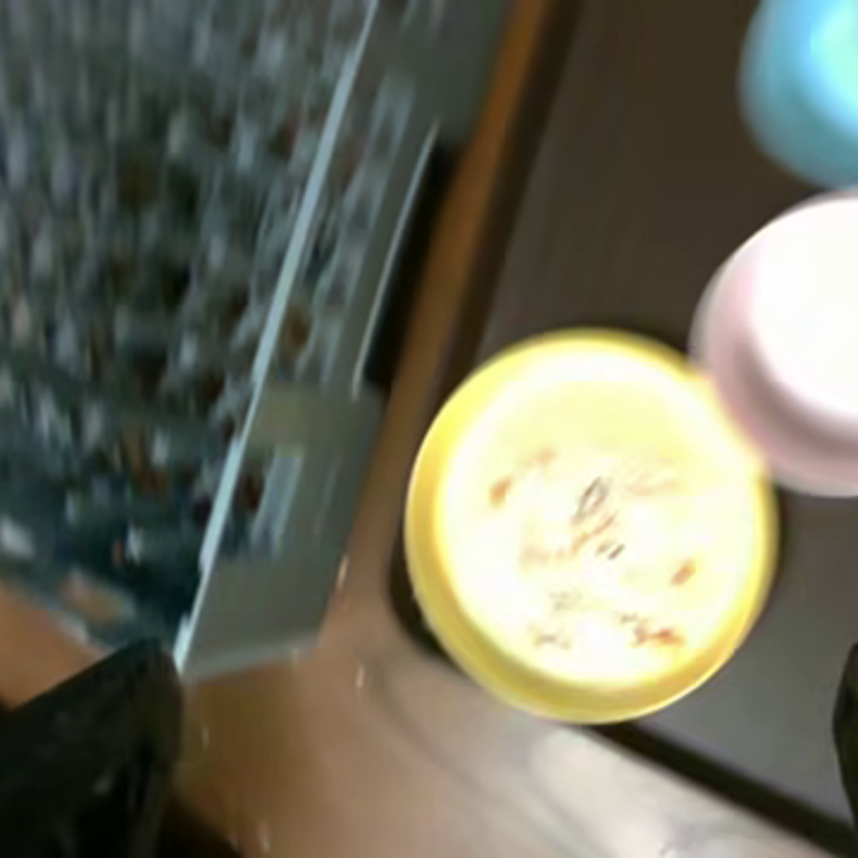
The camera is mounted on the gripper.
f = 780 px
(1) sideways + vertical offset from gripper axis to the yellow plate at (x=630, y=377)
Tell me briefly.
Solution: You'd move 6.3 centimetres right and 6.6 centimetres down.
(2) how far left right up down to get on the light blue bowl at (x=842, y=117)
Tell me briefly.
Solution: The offset is 15.1 centimetres right and 5.4 centimetres up.
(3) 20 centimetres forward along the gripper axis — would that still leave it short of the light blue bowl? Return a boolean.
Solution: true
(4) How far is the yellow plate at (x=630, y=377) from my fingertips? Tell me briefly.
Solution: About 30.1 centimetres.
